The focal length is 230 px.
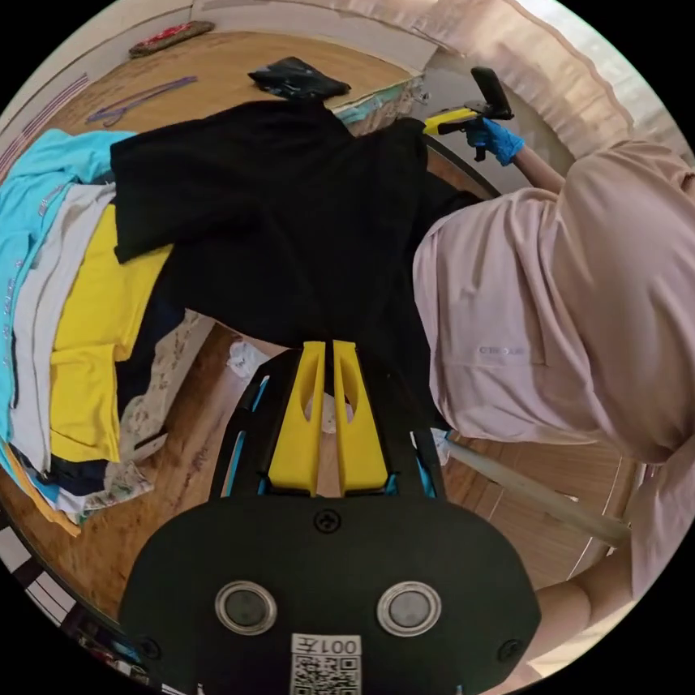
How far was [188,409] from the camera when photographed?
78.6 cm

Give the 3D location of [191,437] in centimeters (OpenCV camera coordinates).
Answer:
(-65.0, 38.1, 77.6)

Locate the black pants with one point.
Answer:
[285, 220]

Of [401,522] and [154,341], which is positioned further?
[154,341]

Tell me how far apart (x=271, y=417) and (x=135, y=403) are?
535 mm

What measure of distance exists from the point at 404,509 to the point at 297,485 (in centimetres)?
3.2

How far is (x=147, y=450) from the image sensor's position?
57.5 cm

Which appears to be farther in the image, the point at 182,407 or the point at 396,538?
the point at 182,407

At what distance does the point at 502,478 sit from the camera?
1.032 feet

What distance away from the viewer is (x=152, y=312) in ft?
0.936

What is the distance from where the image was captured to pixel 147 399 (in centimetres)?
41.4

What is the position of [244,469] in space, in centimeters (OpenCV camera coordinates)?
(-3.2, 3.8, 6.1)

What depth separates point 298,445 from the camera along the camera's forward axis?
7.0cm

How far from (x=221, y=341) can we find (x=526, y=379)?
967 mm

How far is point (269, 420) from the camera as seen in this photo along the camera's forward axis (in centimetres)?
7.7

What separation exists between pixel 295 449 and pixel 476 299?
235 millimetres

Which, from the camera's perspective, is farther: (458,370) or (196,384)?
(196,384)

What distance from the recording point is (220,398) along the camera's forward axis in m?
0.828
